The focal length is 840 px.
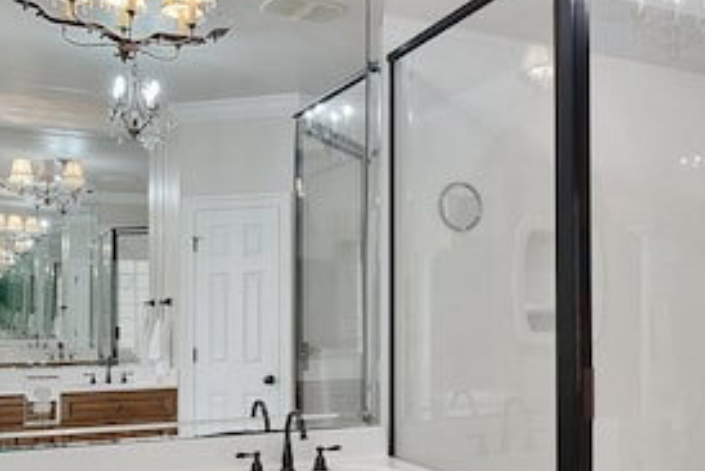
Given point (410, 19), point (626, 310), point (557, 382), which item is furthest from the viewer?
point (410, 19)

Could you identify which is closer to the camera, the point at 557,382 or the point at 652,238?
the point at 557,382

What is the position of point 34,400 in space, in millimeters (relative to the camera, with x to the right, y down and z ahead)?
(-912, 483, 2473)

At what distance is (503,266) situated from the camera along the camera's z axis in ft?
8.21

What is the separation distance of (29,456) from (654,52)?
7.24 feet

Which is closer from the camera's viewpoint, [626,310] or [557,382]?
[557,382]

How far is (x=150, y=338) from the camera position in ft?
8.64

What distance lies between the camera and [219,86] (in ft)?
9.18

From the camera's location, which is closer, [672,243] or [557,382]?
[557,382]

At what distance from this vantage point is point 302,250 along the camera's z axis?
9.48ft

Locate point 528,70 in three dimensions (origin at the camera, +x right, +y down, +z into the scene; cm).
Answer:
(51, -46, 239)

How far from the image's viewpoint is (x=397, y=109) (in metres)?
3.01

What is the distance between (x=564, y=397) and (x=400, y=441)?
0.89 meters

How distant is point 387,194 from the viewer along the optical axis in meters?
3.00

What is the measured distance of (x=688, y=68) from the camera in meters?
2.72

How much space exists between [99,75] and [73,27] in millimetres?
150

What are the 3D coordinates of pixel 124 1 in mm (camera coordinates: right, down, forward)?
(-657, -677, 2588)

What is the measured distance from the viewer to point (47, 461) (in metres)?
2.44

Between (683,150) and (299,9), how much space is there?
4.60 ft

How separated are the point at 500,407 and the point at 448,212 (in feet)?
2.23

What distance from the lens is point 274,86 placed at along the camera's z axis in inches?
113

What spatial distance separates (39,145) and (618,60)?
5.61 ft

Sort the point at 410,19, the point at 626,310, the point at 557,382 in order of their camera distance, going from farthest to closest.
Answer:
the point at 410,19 > the point at 626,310 > the point at 557,382
